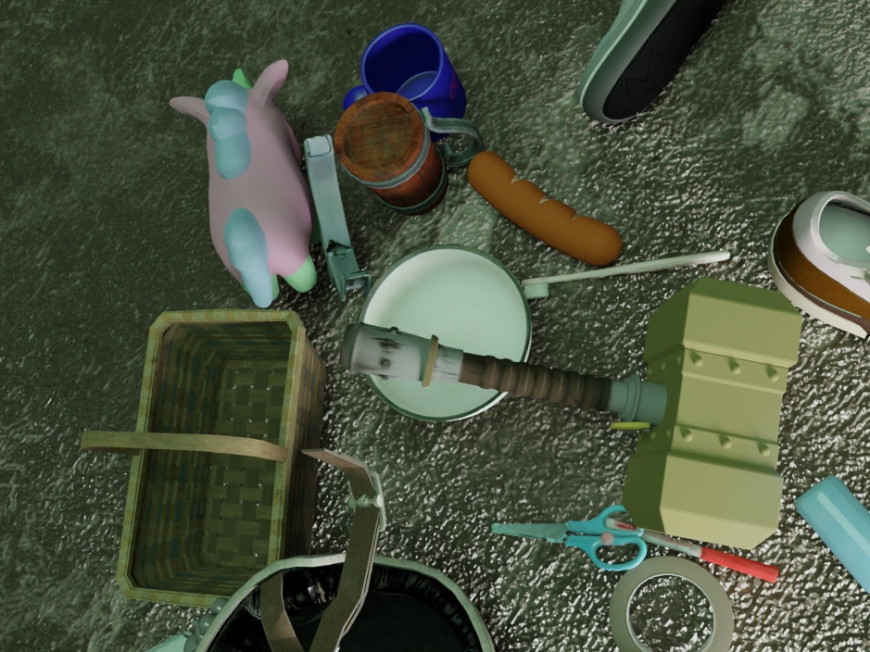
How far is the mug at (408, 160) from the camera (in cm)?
77.1
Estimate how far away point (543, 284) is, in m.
0.74
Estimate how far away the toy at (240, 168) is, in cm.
77.4
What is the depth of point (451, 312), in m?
0.71
